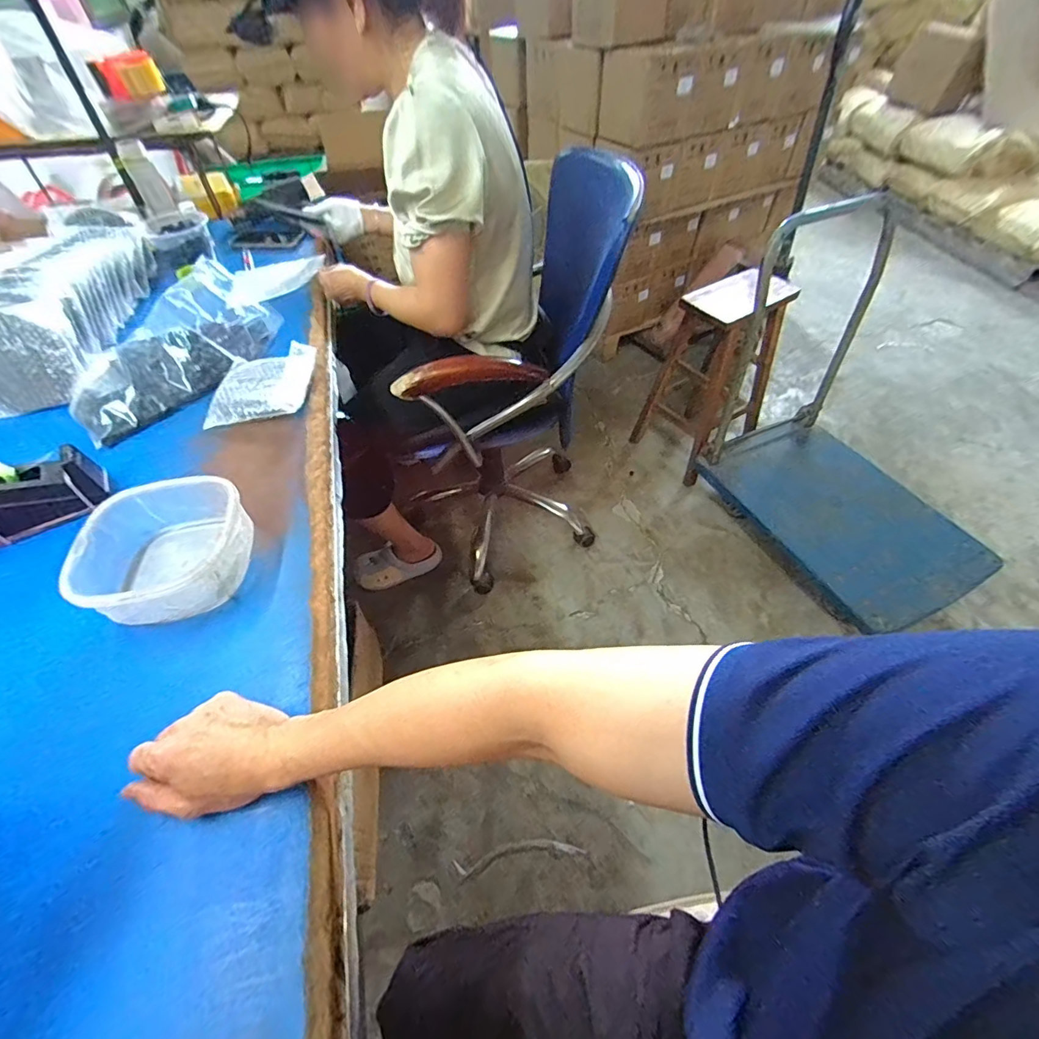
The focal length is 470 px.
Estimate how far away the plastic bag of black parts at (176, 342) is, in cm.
77.7
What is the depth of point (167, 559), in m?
0.511
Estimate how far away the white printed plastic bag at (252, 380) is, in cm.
76.8
